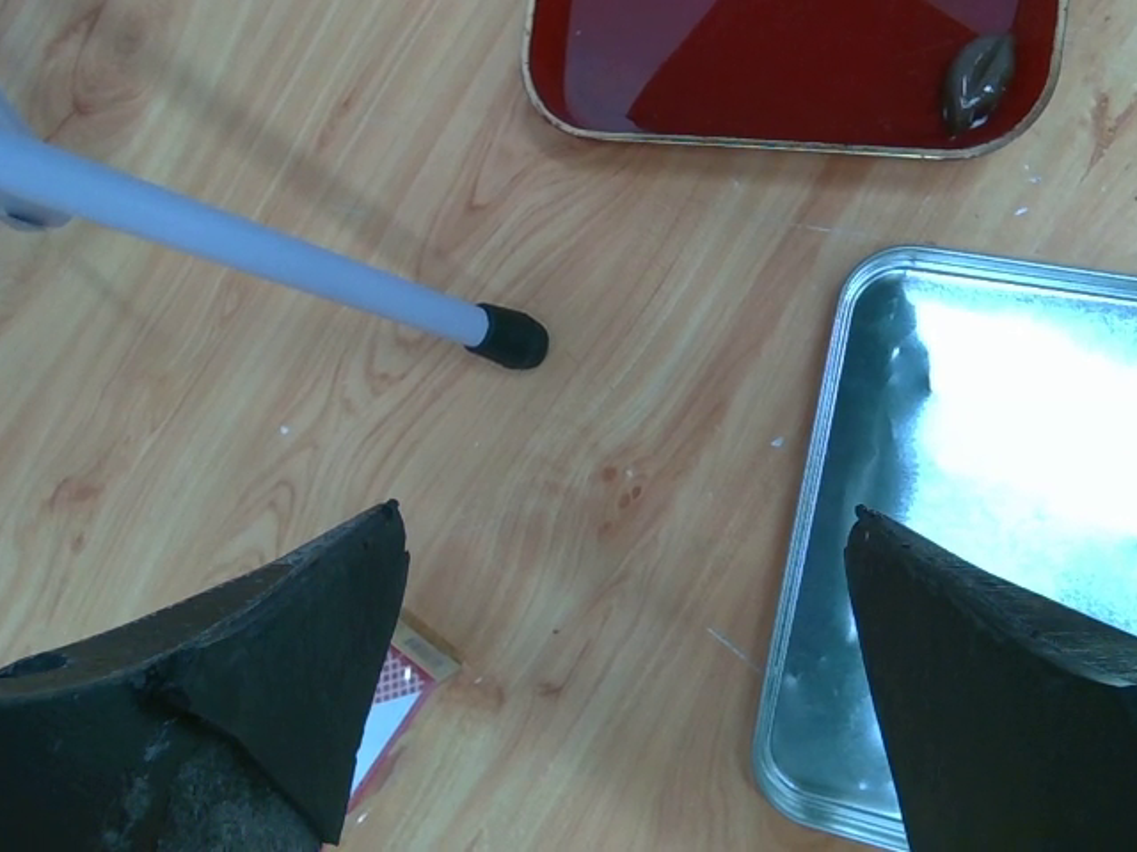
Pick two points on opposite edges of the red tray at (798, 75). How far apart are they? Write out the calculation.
Actual size ≈ 16.8 cm
Edges: (526, 78), (1056, 78)
Apparent size = 1056 − 526 = 530 px
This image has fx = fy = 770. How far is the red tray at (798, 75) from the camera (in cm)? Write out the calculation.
Distance from the camera = focal length × actual size ÷ apparent size = 770 × 16.8 ÷ 530 = 24.4 cm
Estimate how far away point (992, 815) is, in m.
0.090
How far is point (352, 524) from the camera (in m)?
0.128
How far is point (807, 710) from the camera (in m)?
0.250
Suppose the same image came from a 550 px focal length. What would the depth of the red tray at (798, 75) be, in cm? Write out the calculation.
Distance from the camera = focal length × actual size ÷ apparent size = 550 × 16.8 ÷ 530 = 17.4 cm
